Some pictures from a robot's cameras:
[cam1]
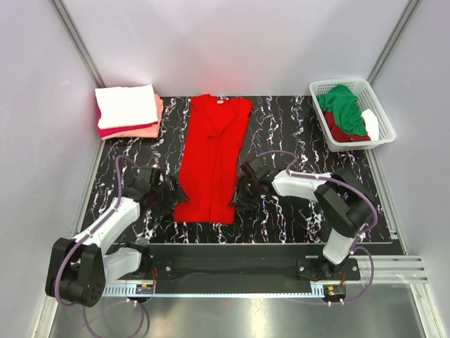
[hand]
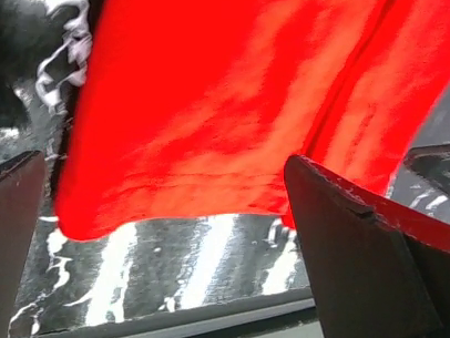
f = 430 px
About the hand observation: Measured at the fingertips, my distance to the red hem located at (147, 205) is 0.058m.
